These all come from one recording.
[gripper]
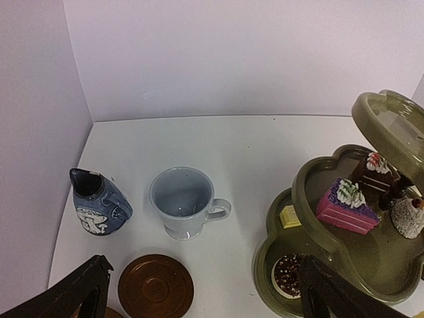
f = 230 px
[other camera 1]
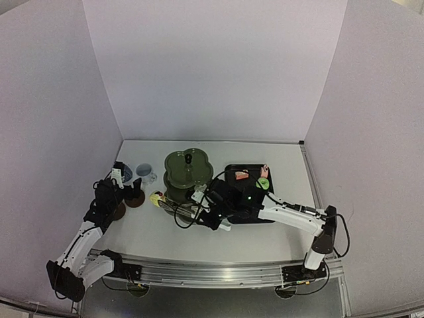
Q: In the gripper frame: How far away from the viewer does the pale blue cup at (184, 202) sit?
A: 35.0 centimeters
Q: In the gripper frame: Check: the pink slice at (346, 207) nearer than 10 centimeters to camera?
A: No
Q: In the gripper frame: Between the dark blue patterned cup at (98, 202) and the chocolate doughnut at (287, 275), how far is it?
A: 29.0 centimeters
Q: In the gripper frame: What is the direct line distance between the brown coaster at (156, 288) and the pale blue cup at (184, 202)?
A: 14.1 centimeters
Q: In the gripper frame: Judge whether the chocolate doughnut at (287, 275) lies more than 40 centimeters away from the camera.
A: No
